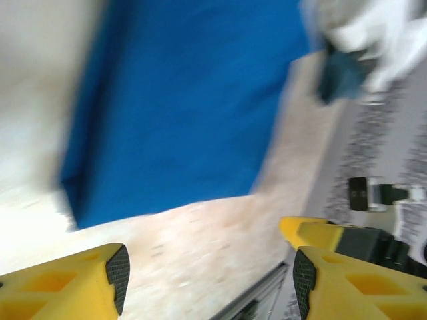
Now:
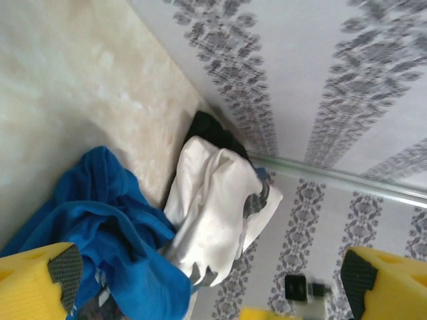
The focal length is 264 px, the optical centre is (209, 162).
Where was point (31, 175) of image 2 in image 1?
out of view
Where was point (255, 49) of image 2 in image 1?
out of view
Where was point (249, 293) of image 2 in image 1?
[383, 155]
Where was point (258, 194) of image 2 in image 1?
out of view
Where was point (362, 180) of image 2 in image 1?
out of view
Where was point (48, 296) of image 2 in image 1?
on the gripper
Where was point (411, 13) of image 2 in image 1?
out of view
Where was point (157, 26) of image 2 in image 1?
out of view
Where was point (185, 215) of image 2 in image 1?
out of view
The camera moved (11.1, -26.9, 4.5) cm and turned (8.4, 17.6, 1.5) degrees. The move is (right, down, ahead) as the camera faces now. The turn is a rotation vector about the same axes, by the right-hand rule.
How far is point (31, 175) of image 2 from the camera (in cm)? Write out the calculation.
Match in image 1: out of view, so can't triangulate
Depth ≈ 17.3 cm
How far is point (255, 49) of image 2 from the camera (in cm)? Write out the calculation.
Match in image 1: out of view, so can't triangulate
Depth ≈ 23.8 cm
